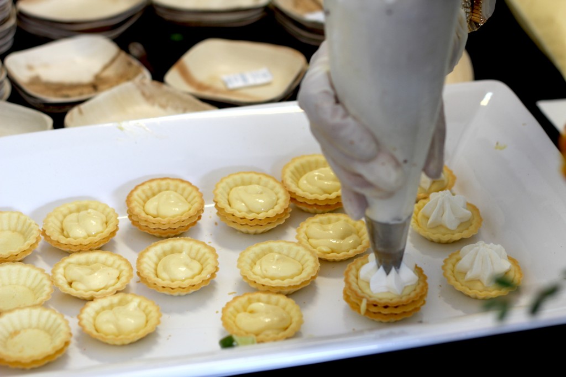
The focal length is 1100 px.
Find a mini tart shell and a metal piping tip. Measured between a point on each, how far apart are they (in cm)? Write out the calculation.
Mini tart shell: at (283, 250), depth ≈ 69.5 cm
Metal piping tip: at (388, 241), depth ≈ 61.1 cm
Gap across the image ≈ 5.9 cm
Depth gap = 69.5 - 61.1 = 8.4 cm
Total distance = sqrt(gap across the image^2 + depth gap^2) = sqrt(5.9^2 + 8.4^2) = 10.3 cm
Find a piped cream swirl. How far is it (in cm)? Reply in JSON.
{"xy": [482, 262], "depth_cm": 67.2}
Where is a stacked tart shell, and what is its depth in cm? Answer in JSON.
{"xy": [385, 299], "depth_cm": 63.7}
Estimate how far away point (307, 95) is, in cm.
54.0
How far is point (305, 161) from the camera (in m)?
0.760
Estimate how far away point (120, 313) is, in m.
0.644
